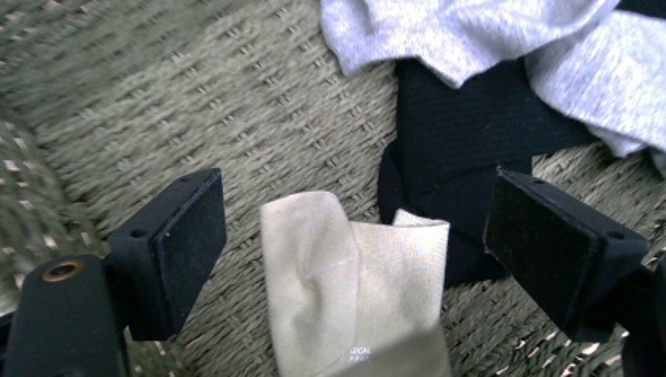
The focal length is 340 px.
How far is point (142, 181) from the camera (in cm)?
16.2
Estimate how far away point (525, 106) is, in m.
0.164
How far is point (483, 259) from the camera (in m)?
0.162
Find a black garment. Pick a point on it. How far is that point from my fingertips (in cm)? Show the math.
Where the fingertips would meet: at (362, 211), depth ≈ 11.4 cm
Black garment: at (478, 128), depth ≈ 16.2 cm
Ahead = object depth - fingertip depth = 16.2 - 11.4 = 4.8 cm
Right of the fingertips ≈ 5.9 cm
Down from the fingertips ≈ -3.6 cm
Total distance = √(ahead² + right² + down²) = √(4.8² + 5.9² + (-3.6)²) = 8.4 cm
